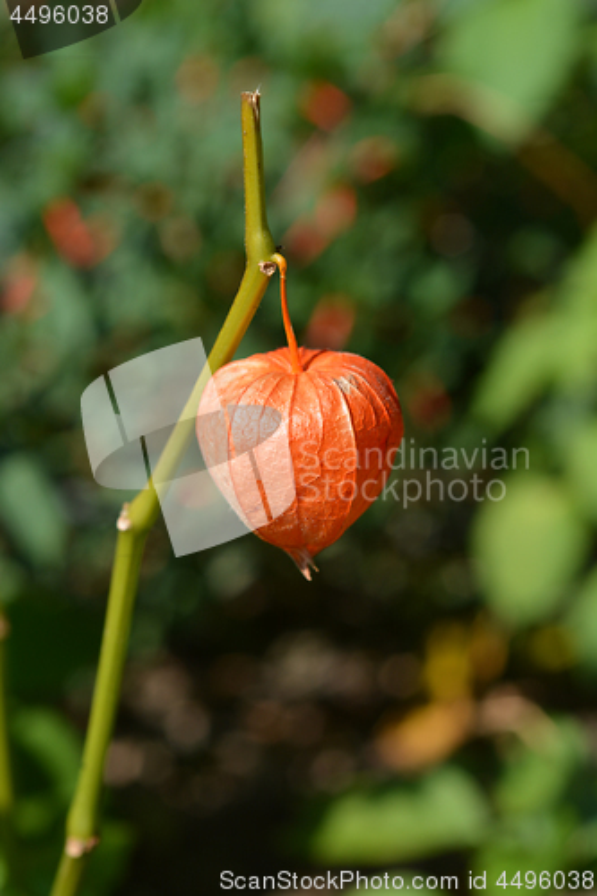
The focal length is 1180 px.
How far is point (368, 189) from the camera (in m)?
0.502
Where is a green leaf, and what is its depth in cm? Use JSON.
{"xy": [402, 821], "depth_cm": 45.9}
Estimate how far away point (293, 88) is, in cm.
46.2
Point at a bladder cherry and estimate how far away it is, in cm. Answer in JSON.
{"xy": [312, 430], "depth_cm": 23.8}
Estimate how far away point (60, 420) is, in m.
0.491
